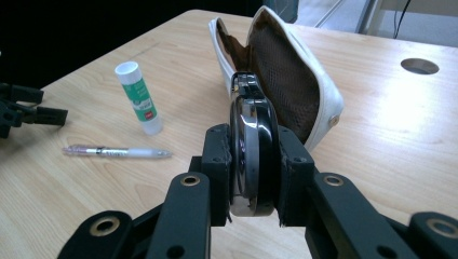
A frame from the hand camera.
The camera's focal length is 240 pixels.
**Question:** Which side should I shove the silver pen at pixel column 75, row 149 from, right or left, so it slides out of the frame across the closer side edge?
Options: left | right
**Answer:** right

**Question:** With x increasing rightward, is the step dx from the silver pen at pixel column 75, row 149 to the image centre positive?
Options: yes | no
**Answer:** yes

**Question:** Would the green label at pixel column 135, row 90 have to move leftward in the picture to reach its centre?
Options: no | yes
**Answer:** no

